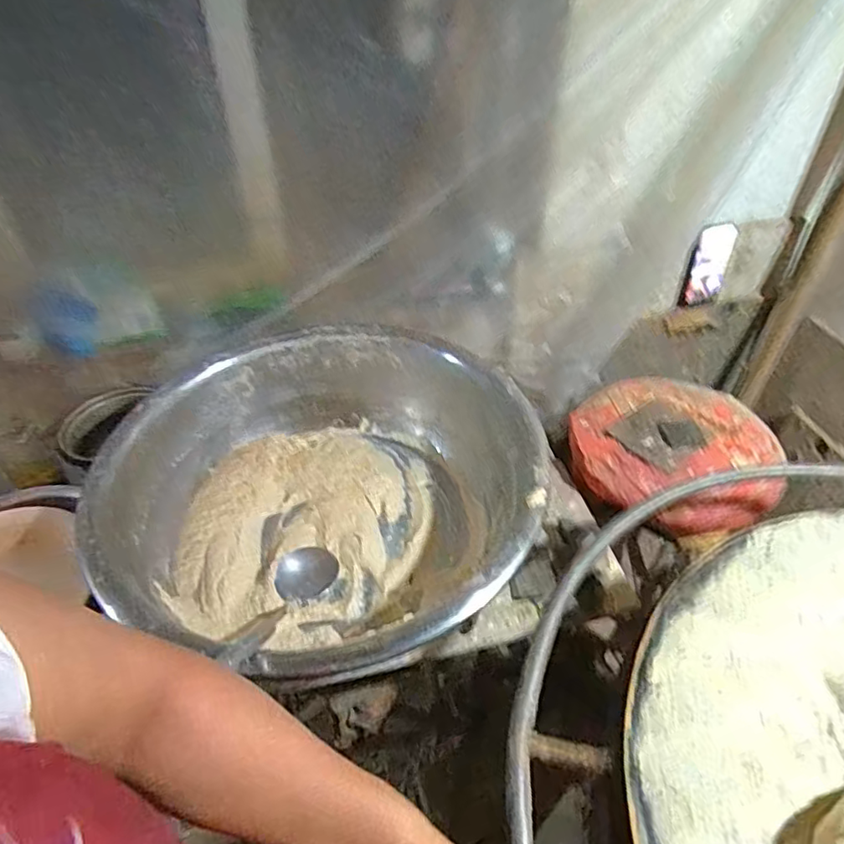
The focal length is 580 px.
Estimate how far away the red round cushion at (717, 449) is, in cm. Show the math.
Edges: (569, 458), (786, 458)
True size ≈ 35.7 cm
Apparent size = 786 - 569 = 217 px
Distance = focal length × true size / apparent size = 580 × 35.7 / 217 = 95.4 cm
